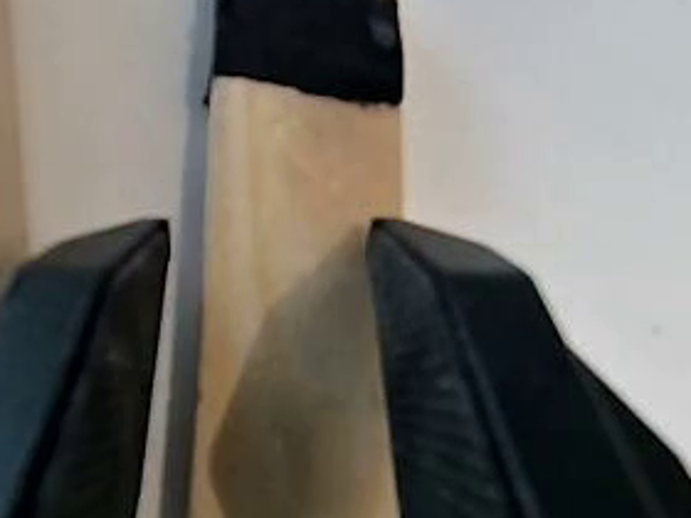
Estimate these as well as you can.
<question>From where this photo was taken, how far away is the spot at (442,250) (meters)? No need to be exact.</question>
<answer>0.09 m</answer>
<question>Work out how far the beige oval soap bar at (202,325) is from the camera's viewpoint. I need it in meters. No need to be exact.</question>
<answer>Can't see any beige oval soap bar</answer>
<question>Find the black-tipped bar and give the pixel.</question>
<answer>(297,156)</answer>
